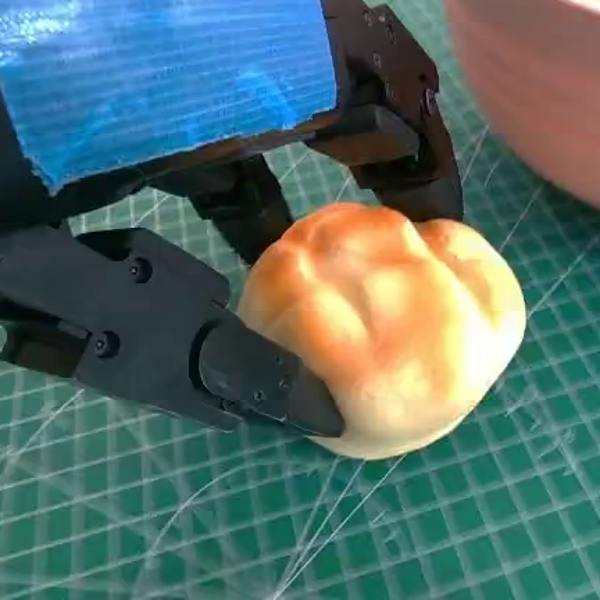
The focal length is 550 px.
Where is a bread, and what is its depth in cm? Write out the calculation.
Position in the image: (402, 311)
Edge pixels: (324, 207), (455, 427)
Size in the image = √((455 - 324)² + (427 - 207)²) = 256 px
Real size ≈ 6.2 cm
Depth = focal length × real size / size in the image = 550 × 6.2 / 256 = 13.3 cm
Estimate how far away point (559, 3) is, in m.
0.12
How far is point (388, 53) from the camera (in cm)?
11.1
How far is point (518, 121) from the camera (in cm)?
16.9
